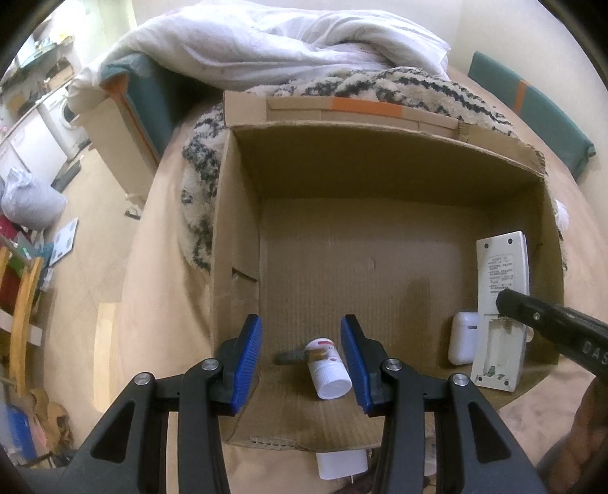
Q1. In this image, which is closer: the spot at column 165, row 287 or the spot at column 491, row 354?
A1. spot at column 491, row 354

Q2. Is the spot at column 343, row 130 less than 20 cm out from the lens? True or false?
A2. True

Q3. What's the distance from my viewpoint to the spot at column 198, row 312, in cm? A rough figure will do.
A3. 22

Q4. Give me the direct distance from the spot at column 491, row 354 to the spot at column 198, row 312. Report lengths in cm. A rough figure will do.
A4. 26

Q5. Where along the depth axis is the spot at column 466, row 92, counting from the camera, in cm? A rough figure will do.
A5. 28

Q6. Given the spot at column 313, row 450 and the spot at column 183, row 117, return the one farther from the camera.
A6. spot at column 183, row 117

